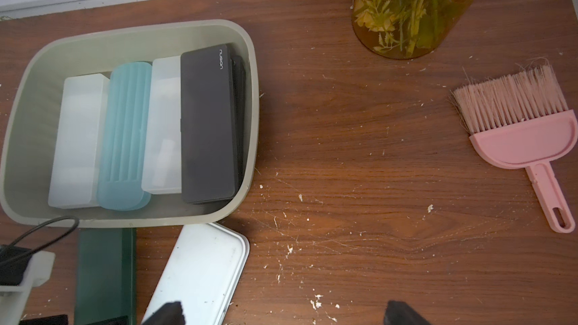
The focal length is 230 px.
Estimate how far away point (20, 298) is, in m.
0.197
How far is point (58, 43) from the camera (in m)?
0.341
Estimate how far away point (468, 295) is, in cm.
26.8
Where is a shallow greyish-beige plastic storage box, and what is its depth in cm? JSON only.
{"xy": [85, 54], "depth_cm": 35.5}
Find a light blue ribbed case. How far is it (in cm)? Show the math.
Location: (121, 195)
Endpoints: (124, 210), (125, 64)
Apparent size = √((125 − 124)² + (210 − 64)²) = 146 px
Real size ≈ 22.2 cm
Distance from the camera = focal length × real size / apparent size = 230 × 22.2 / 146 = 35.0 cm
